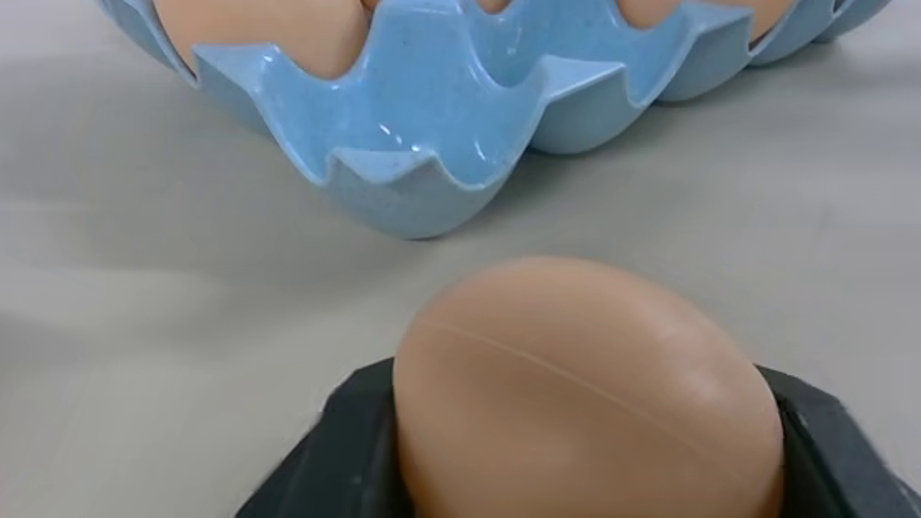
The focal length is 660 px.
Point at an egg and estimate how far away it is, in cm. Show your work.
Position in the image: (593, 435)
Opposite edges: (399, 433), (782, 433)
Span in pixels = 782 - 399 = 383 px
True span ~ 4.3 cm
Distance = focal length * true span / span in pixels = 660 * 4.3 / 383 = 7.4 cm
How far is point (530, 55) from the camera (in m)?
0.162
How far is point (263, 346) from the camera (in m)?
0.118
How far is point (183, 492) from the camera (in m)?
0.095
